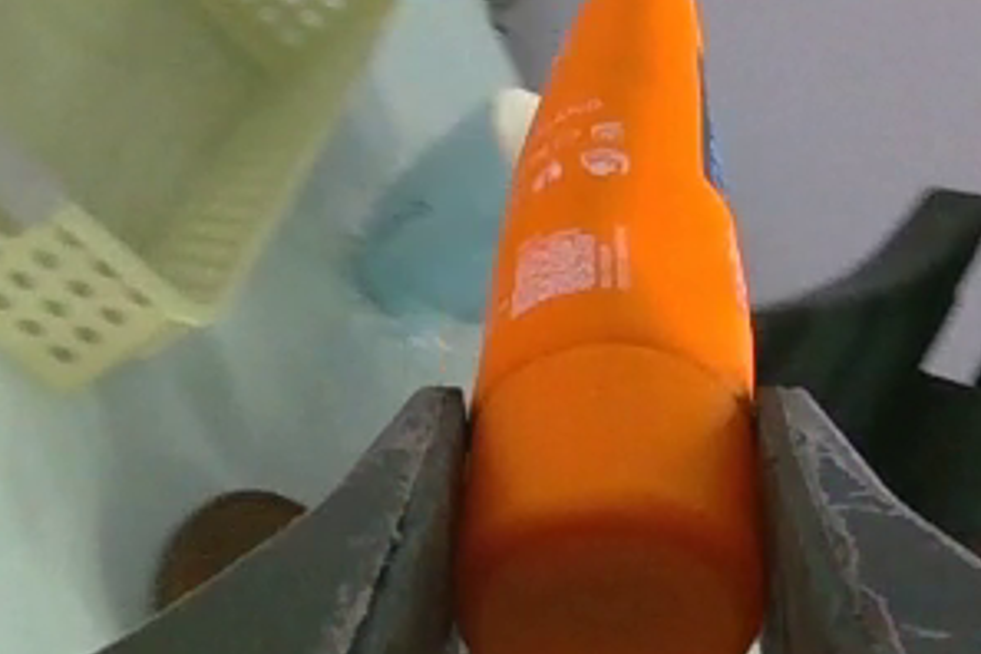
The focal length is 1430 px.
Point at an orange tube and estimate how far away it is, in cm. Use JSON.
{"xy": [606, 530], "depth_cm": 12.1}
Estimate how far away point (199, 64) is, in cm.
69.3
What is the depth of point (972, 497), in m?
0.34
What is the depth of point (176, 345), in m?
0.58
